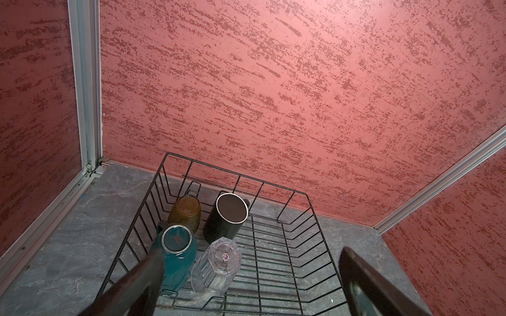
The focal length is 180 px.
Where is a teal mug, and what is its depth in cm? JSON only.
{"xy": [177, 254], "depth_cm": 27.5}
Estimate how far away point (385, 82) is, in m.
0.460
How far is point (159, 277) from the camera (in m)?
0.089
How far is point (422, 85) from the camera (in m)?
0.475
